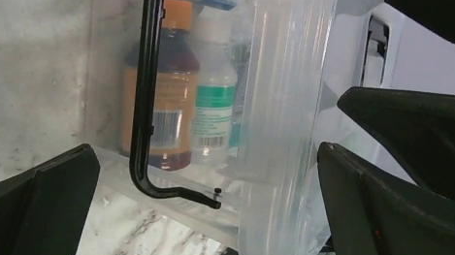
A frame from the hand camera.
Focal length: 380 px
### Left or right of the claw is the kit at pixel x=299, y=12?
right

### How much further along its pointing direction must the tool tip go to reach the level of the kit at pixel x=299, y=12 (millimeters)?
29

